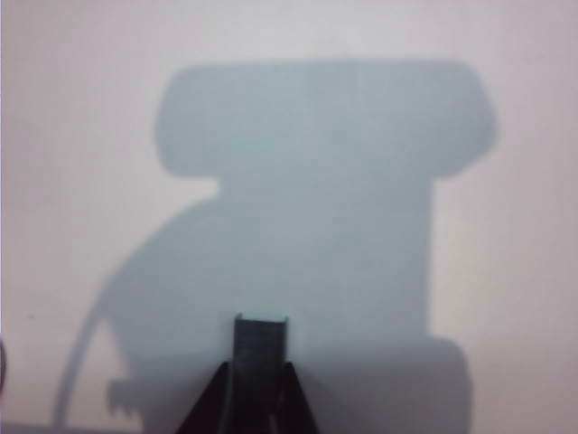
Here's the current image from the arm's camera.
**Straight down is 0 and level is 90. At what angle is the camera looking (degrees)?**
8°

